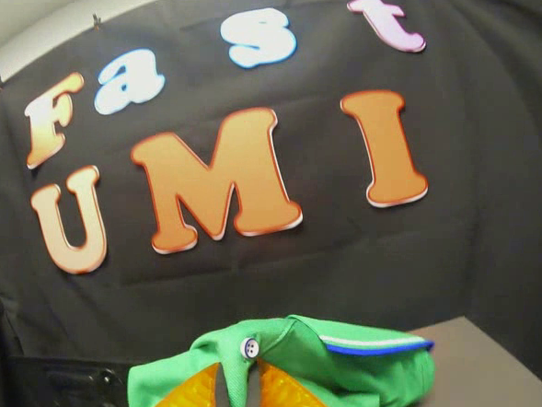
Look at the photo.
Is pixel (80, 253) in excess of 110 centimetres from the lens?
No.
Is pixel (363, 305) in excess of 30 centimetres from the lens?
Yes.
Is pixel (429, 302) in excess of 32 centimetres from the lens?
Yes.
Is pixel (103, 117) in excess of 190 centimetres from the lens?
No.
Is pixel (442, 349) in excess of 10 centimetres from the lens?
Yes.
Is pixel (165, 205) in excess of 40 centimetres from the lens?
Yes.
